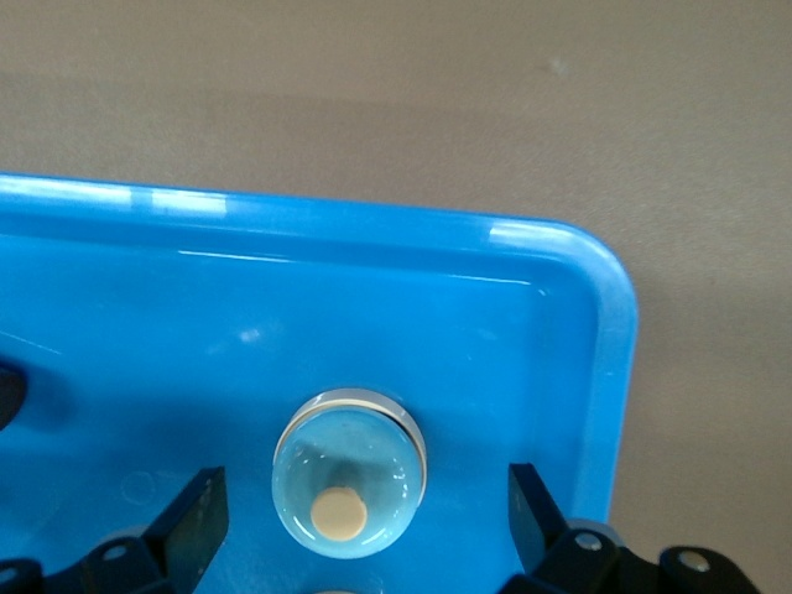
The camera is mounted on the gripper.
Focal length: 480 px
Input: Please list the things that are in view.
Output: In view are a blue tray, a round translucent object with a pale rim and a cream-coloured knob, black gripper fingers, a partly visible dark object at the left edge, and a brownish surface.
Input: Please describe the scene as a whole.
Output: A glossy blue tray with a rounded corner and a raised rim rests on a plain brownish surface. Inside the tray is a round, translucent object with a pale rim and a cream-coloured circular piece, and part of a dark object is visible at the left edge. Two black gripper fingers extend into view from the bottom of the image.
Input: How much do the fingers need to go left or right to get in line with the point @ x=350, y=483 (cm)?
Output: left 0.6 centimetres
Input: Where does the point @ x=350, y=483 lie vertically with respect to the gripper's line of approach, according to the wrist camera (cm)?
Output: down 0.8 centimetres
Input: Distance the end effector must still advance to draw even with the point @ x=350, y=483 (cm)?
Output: ~0.7 centimetres
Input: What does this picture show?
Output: The picture shows a robotic or hand-held gripper positioned over a blue tray that holds a round, translucent object with a cream-coloured knob.
